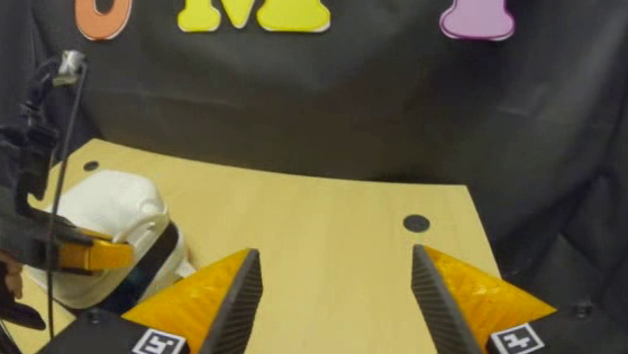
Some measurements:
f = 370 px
the spot at pixel (265, 345) z-depth: 0.464 m
depth gap the spot at pixel (178, 63) vs the spot at pixel (201, 315): 0.647 m
the spot at pixel (497, 156) or the spot at pixel (527, 305) farther away: the spot at pixel (497, 156)
the spot at pixel (469, 168) observed depth: 0.770 m
distance camera to the spot at pixel (604, 128): 0.659 m
